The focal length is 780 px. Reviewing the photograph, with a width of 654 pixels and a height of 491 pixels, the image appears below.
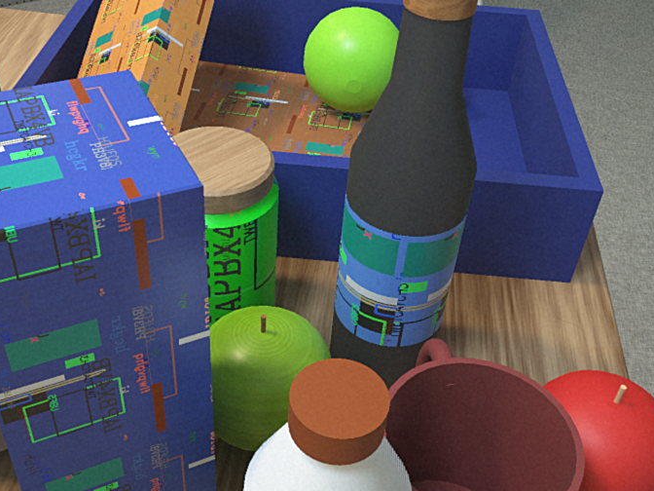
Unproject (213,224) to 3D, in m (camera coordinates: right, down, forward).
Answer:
(-0.057, -0.011, 0.394)

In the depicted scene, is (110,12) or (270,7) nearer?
(110,12)

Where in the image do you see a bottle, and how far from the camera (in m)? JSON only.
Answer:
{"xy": [407, 196], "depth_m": 0.349}

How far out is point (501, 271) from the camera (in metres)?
0.518

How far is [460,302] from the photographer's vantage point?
500 millimetres

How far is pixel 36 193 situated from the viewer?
0.220 meters

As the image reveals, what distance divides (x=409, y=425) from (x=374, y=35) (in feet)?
1.063

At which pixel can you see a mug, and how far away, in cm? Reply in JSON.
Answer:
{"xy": [480, 428], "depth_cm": 36.2}

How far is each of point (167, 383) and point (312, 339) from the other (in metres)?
0.120

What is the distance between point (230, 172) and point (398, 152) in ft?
0.317

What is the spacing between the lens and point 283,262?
1.695ft

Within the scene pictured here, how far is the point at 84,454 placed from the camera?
27.8 cm

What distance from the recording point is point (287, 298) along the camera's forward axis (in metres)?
0.491

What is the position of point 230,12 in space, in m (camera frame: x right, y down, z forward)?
(-0.083, -0.201, 0.673)

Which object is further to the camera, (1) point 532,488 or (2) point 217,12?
(2) point 217,12

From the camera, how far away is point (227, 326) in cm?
38.2

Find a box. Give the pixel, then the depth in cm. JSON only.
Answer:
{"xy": [80, 280], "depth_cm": 22.9}

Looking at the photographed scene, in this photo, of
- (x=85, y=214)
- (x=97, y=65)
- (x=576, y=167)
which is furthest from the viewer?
(x=97, y=65)

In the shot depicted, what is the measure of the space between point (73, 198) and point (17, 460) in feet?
0.338

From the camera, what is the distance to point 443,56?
0.322 metres
